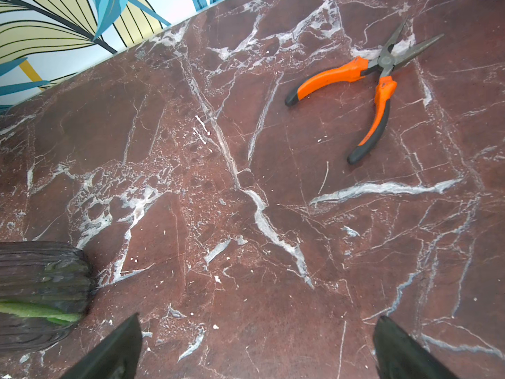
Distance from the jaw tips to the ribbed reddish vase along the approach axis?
roughly 83 mm

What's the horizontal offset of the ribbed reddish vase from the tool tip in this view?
left 217 mm

